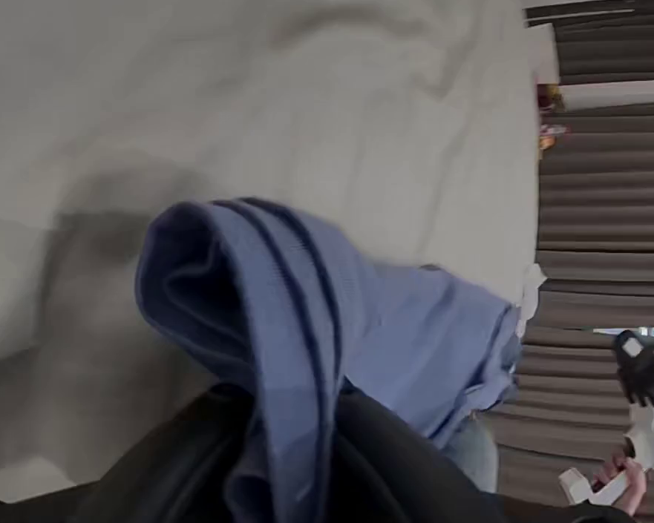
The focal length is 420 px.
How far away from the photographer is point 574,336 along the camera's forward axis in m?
2.791

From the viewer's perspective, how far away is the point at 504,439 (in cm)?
288.3

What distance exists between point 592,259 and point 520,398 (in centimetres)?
115.6

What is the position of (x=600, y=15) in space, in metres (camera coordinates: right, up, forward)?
(2.565, 2.071, 2.855)

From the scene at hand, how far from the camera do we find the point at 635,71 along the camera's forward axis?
2.707m

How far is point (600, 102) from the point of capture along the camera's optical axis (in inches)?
113.50

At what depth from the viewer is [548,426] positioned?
2.744m

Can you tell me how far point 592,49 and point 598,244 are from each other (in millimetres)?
1709

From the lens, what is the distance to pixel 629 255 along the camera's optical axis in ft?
8.768

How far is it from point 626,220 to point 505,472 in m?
2.066

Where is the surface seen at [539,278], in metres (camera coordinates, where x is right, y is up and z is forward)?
(0.526, -0.058, 0.976)

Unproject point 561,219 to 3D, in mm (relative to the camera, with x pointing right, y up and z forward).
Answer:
(1841, 258, 2994)

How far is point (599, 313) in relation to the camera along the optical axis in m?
2.728

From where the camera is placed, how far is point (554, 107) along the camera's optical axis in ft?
6.986

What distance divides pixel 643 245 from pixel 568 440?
1.514 meters

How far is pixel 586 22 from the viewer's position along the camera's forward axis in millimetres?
2937
